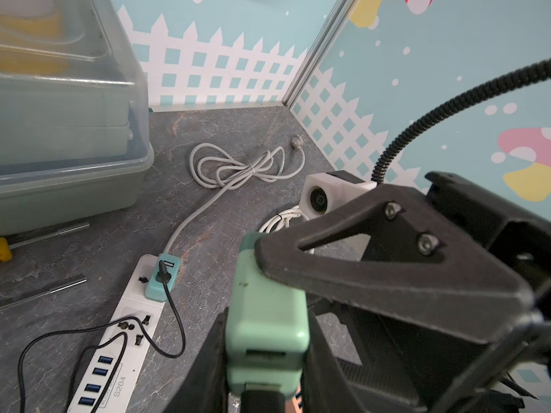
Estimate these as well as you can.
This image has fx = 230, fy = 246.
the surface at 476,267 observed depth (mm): 76
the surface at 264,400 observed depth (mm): 76
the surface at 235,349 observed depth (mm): 71
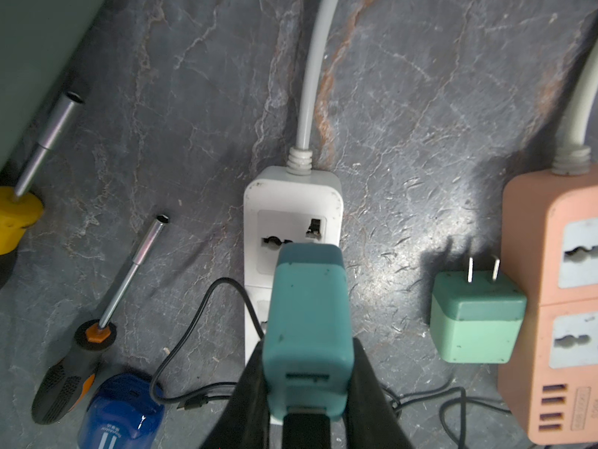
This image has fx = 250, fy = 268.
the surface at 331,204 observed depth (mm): 120
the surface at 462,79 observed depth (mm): 121
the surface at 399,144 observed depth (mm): 134
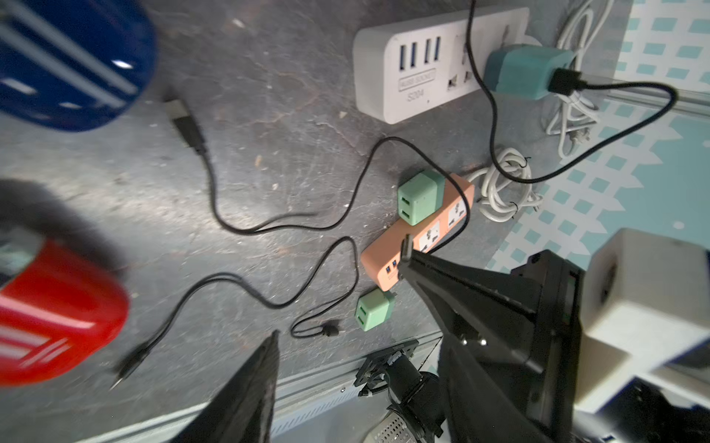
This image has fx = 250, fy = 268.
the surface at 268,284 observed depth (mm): 211
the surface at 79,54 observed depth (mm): 74
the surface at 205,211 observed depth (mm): 150
